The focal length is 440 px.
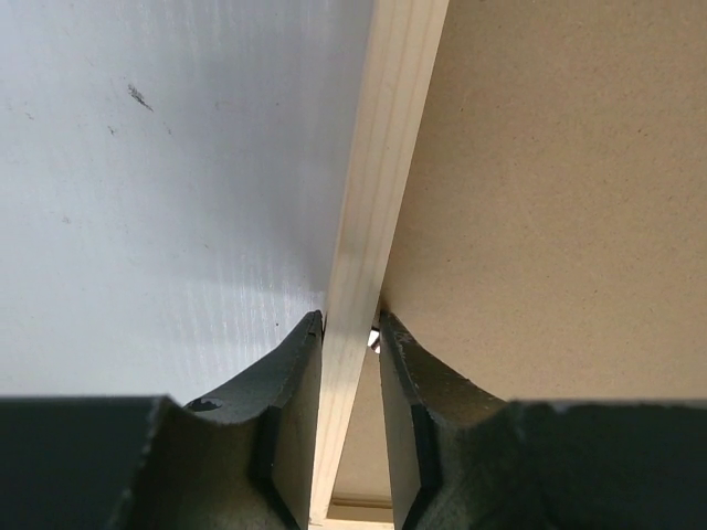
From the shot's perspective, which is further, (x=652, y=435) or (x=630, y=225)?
(x=630, y=225)

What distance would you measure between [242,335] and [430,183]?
0.302 ft

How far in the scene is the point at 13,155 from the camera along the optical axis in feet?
0.40

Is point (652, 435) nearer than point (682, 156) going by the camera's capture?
Yes

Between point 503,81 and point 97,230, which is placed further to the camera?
point 97,230

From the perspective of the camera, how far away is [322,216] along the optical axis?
134 millimetres

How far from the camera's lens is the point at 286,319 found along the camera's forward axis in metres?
0.16

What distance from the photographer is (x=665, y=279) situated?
0.14 m

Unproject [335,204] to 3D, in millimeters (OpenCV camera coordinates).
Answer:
(-5, -25, 132)

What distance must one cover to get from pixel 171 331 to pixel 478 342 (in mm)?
115

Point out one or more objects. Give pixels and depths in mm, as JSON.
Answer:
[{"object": "rail", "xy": [388, 144], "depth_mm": 103}]

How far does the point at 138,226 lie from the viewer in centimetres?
13.6

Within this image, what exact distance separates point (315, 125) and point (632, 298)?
118 mm

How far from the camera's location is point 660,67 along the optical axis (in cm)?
10.3

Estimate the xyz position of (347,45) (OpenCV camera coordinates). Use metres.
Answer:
(-0.001, -0.061, 0.106)

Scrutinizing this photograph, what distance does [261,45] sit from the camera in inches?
4.16

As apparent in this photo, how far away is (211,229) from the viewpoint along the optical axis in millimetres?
137

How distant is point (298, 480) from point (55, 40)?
0.12 m
